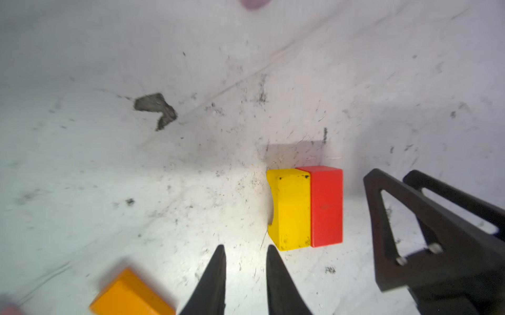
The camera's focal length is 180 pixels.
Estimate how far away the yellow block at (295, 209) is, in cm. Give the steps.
Actual size: about 3.0 cm
Edges: (273, 210), (310, 209)
Apparent size = sqrt((310 - 273)^2 + (210 - 209)^2) = 37 px
Depth = focal length * actual size / apparent size = 180 * 3.0 / 37 = 14.6 cm
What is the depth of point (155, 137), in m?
0.144
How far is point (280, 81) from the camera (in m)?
0.163
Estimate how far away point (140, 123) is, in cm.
14.1
